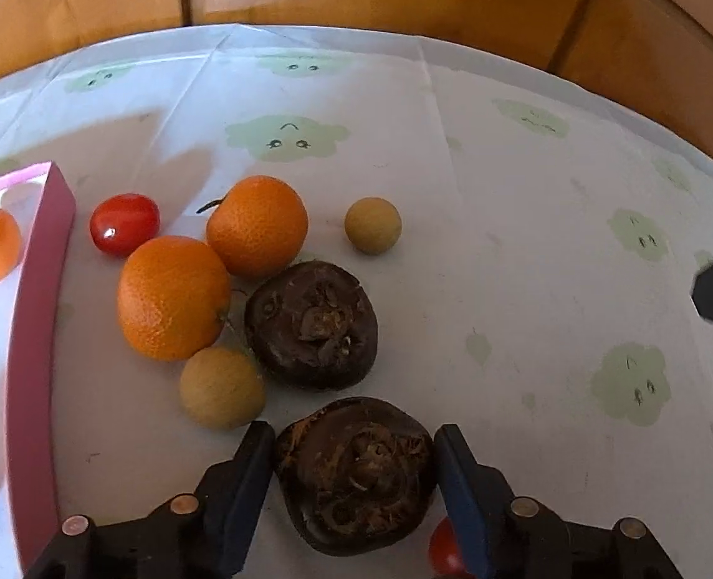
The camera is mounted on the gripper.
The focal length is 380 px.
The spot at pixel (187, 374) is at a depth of 10.2 cm.
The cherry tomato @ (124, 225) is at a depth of 12.6 cm.
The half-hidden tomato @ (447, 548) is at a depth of 8.9 cm.
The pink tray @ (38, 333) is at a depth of 10.5 cm.
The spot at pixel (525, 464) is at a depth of 11.8 cm.
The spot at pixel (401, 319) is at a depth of 14.2 cm.
